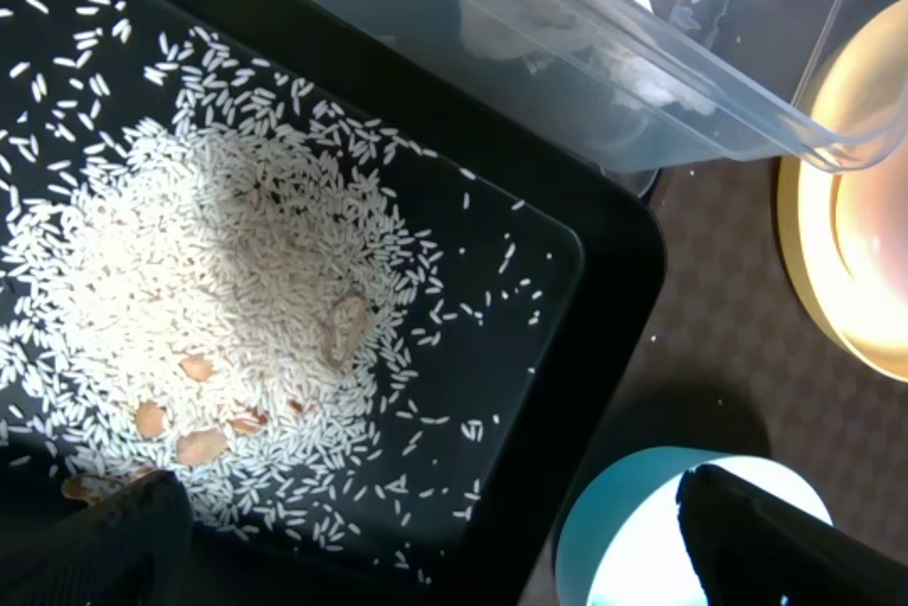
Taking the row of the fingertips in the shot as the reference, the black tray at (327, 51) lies above it.
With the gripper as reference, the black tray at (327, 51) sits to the left.
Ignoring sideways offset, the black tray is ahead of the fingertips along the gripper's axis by 131 mm.
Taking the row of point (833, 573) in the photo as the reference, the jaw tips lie above it.
